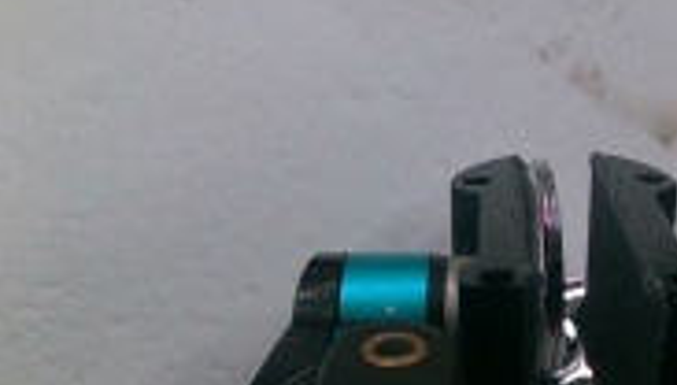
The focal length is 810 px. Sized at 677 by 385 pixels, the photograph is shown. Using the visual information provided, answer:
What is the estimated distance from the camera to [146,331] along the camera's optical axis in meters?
0.118

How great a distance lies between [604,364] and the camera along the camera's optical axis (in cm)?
9.1

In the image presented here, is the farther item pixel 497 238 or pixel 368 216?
pixel 368 216

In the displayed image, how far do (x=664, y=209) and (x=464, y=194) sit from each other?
0.96 inches

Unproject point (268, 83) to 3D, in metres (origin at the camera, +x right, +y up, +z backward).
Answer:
(-0.011, 0.018, -0.140)

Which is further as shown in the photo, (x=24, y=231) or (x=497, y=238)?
(x=24, y=231)

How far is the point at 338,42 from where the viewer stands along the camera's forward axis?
5.74 inches

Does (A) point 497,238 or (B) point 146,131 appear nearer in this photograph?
(A) point 497,238

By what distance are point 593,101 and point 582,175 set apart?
0.017m

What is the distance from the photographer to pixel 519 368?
77mm

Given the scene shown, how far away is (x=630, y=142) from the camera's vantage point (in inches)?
5.61

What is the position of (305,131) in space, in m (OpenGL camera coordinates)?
(-0.005, 0.010, -0.137)

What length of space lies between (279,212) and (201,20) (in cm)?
3.9

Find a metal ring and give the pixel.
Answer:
(549, 260)

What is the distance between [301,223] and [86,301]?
3.2cm

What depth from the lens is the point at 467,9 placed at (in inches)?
6.03

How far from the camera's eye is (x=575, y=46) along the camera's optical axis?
0.498ft

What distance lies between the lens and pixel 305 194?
131 mm
